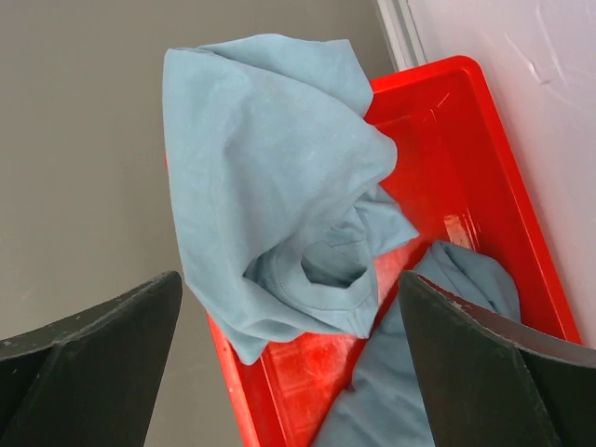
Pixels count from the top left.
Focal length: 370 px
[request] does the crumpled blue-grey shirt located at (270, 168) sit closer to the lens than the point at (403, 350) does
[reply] yes
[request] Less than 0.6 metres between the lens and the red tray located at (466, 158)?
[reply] yes
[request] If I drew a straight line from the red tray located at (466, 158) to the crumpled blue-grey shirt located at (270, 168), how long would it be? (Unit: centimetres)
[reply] 20.6 centimetres
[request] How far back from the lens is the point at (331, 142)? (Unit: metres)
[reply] 0.293 metres
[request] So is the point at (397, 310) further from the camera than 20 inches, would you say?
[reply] no
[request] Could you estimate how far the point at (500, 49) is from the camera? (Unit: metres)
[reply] 0.321 metres
